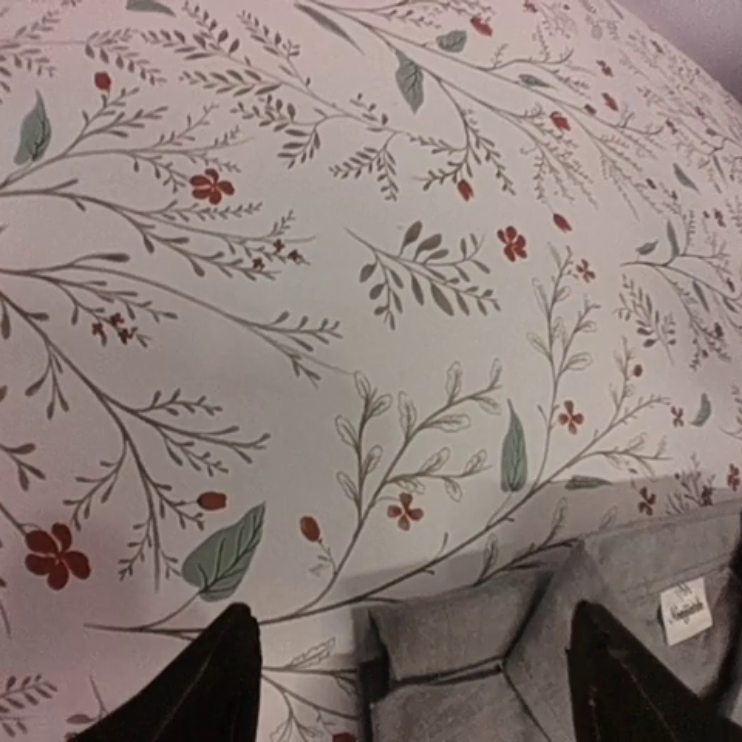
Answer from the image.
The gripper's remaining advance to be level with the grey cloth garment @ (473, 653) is 34 mm.
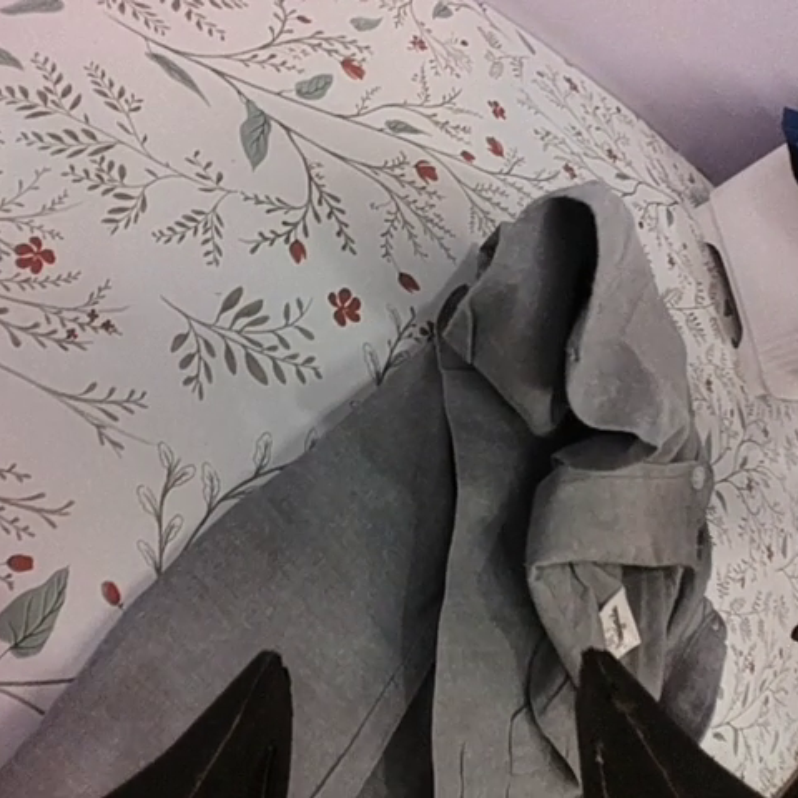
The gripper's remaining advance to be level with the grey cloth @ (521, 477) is 120 mm.
